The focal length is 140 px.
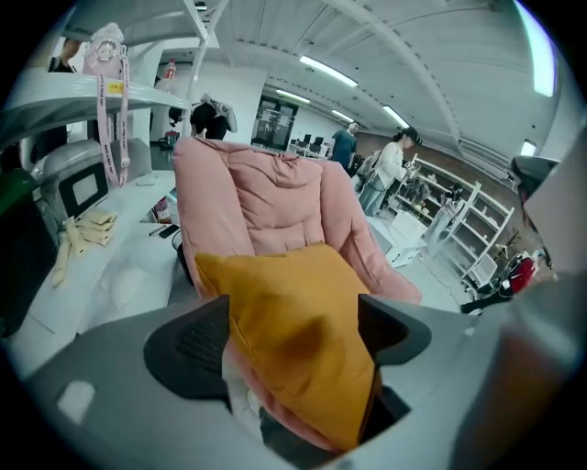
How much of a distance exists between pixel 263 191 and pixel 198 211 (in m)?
0.185

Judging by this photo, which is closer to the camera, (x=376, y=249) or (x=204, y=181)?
(x=204, y=181)

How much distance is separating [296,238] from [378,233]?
1.098m

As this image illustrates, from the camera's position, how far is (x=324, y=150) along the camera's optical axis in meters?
3.701

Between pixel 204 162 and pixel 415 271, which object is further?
pixel 415 271

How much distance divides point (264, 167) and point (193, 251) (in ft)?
0.874

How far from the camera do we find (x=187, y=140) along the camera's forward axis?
0.667 feet

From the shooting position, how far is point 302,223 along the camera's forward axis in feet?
1.697

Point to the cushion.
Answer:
[293,312]

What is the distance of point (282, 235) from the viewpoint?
0.449m

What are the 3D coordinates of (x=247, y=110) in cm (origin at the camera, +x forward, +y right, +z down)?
(307.3, -139.1, -342.5)

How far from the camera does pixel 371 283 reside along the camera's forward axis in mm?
487

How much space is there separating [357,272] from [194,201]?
1.898 ft

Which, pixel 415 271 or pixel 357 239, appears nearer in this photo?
pixel 357 239

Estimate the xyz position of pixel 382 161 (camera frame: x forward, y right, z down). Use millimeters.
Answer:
(1285, 962, -770)

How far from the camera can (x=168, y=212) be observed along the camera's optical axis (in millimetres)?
975

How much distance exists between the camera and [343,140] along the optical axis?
7.124 ft

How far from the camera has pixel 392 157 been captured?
3.956 feet
